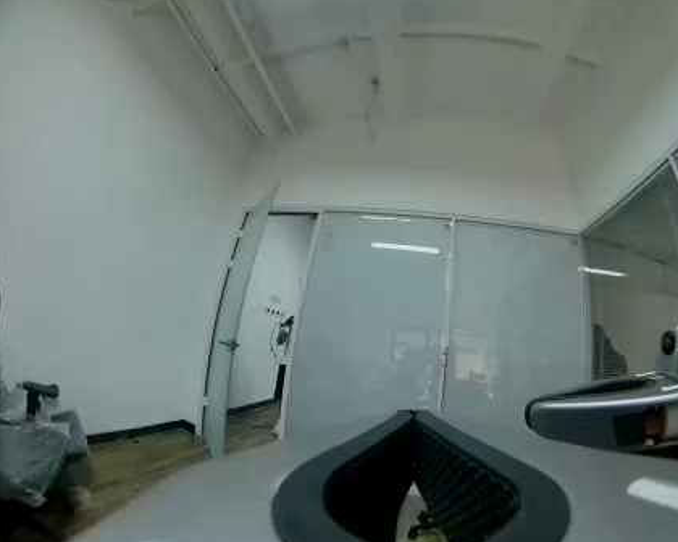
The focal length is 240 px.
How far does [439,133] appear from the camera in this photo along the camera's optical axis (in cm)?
217.7

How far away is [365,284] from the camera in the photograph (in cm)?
190.0

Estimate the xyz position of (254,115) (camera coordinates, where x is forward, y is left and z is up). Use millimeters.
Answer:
(2486, 969, 1646)

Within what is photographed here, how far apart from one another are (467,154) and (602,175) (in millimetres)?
1234

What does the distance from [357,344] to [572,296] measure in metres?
1.758

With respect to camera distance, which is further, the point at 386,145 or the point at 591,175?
the point at 386,145

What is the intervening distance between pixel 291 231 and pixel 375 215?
2.587 ft

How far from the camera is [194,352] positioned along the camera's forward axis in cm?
218.2

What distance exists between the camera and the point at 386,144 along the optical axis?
2.306 metres

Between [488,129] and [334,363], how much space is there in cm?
267.0

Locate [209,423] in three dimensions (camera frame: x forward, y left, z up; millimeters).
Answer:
(1870, 1192, -1249)

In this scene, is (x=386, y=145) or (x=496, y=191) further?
(x=386, y=145)

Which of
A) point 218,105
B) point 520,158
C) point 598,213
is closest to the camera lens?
point 598,213

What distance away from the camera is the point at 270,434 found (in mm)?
2272

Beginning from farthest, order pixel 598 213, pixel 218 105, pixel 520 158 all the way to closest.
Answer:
pixel 218 105 > pixel 520 158 > pixel 598 213

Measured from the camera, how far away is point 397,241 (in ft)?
6.330

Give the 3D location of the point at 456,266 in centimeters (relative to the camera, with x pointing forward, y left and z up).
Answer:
(171.0, -87.9, 4.5)

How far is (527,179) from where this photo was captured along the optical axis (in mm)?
1737

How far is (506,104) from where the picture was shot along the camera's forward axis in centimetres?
184.2

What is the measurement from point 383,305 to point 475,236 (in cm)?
93.0

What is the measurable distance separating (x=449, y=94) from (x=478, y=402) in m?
2.792

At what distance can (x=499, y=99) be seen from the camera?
1826 millimetres
